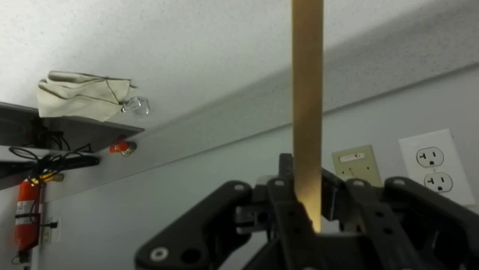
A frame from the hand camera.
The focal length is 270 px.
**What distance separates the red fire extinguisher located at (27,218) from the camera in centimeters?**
111.9

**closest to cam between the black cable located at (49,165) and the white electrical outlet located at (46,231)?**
black cable

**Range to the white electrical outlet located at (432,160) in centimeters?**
40.9

